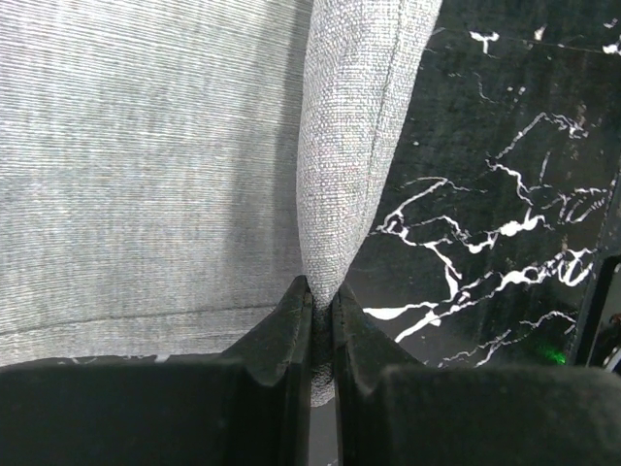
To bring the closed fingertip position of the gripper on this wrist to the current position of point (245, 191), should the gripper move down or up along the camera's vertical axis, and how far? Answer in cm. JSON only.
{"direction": "up", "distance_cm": 3.4}

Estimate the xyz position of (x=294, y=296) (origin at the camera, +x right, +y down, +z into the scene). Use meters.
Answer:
(-0.004, 0.018, 0.122)

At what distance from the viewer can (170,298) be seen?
6.14 inches

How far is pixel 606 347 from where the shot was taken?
30.9 cm

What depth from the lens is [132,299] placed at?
0.493 ft

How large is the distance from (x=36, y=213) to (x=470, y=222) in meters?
0.18

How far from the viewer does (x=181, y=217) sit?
14.8cm

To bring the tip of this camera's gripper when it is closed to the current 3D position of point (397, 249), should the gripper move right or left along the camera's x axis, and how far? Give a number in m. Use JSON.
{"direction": "right", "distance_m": 0.036}

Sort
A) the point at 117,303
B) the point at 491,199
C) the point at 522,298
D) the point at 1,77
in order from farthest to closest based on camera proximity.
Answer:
1. the point at 522,298
2. the point at 491,199
3. the point at 117,303
4. the point at 1,77

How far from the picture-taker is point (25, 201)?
12.7cm

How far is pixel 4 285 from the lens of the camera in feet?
0.43

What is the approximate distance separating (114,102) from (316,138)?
0.203 ft

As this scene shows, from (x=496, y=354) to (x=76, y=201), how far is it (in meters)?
0.24

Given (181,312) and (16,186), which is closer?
(16,186)

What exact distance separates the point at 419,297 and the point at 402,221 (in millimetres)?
45

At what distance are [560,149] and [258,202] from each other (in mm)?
173

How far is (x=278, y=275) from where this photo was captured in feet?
0.57

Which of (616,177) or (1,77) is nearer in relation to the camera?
(1,77)

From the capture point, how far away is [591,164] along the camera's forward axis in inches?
9.45

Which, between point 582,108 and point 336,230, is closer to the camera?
point 336,230

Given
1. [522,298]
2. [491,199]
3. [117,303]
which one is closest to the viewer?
[117,303]

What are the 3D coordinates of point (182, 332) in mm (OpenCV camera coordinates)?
(-49, 38, 163)

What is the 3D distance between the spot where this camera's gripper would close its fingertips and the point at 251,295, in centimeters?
3.6

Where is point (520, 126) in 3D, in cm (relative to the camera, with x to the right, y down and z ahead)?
(10.5, -5.3, 20.5)

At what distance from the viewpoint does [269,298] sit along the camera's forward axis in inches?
6.86

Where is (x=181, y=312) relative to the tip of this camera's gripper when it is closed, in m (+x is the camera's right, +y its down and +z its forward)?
(-0.053, 0.011, 0.011)

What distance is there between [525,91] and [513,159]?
0.03m
